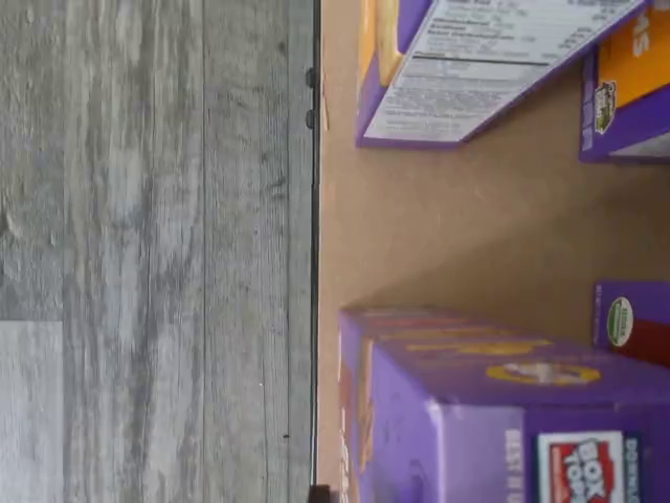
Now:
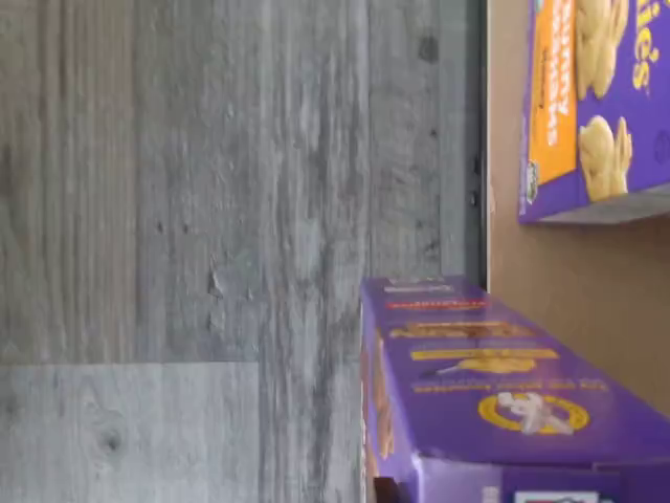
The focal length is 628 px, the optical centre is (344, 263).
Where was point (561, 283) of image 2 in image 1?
[406, 220]
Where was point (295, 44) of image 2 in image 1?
out of view
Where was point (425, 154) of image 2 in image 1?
[271, 73]
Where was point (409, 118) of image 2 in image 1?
[252, 29]
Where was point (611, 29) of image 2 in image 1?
out of view
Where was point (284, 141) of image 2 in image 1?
[96, 52]
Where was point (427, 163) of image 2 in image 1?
[274, 84]
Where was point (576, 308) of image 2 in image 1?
[423, 250]
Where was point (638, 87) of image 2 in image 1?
out of view
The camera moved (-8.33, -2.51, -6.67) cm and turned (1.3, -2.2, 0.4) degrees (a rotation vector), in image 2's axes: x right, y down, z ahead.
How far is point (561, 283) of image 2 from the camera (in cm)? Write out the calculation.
Same point in image 1: (406, 220)
Lens distortion: small
With the camera's turn undone = (406, 220) rotated by (-1.3, 2.2, -0.4) degrees = (430, 234)
Parallax in x = 430 − 561 = -131 px
Pixels from centre = 430 − 344 = 86 px
Depth = (focal length × move right − pixels from centre × move ahead) / parallax = (628 × (-8.33) − 86 × (-6.67)) / (-131) = (-5231.24 − (-573.62)) / (-131) = -4657.62 / (-131) = 35.6 cm
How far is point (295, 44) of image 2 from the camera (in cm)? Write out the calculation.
Same point in image 1: out of view, so can't triangulate
Depth by eye ≈ 42.5 cm
